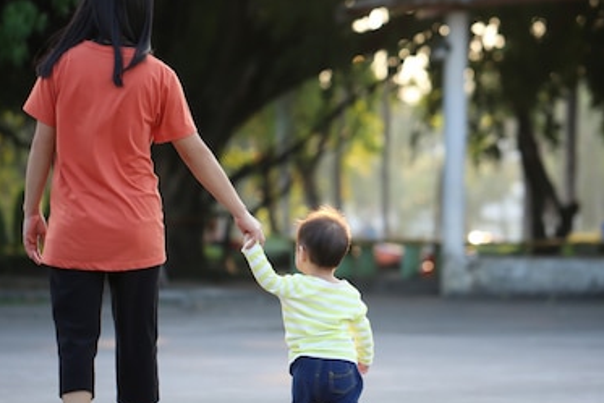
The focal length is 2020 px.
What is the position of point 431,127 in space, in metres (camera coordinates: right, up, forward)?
(2.61, 1.50, 40.60)

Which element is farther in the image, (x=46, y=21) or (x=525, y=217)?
(x=525, y=217)

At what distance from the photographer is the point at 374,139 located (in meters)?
53.5

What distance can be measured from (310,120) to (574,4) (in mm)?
15791

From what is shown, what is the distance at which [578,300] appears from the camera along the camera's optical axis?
25282 millimetres

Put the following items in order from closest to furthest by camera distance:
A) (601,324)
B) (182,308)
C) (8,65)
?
(601,324)
(182,308)
(8,65)

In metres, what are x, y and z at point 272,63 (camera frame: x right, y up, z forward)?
(-0.44, 2.10, 30.77)

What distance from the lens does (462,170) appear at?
27.0 meters

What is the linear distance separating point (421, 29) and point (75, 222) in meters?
23.7

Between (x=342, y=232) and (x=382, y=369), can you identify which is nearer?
(x=342, y=232)

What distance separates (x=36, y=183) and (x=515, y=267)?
19007 mm

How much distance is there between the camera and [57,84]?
754 centimetres

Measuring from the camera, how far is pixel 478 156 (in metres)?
41.4

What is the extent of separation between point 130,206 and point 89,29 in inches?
26.8

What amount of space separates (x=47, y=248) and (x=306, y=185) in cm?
4421

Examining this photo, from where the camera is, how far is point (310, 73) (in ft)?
99.7

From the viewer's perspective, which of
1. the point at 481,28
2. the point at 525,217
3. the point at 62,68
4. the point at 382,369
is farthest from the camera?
the point at 525,217

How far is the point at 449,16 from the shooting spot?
1056 inches

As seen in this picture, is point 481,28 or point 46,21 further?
point 481,28

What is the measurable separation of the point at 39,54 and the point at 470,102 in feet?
106

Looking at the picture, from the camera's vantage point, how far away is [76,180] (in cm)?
754

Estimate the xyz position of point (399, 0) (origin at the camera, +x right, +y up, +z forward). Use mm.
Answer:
(1248, 2578, 25920)

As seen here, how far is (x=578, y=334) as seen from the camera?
60.0 ft
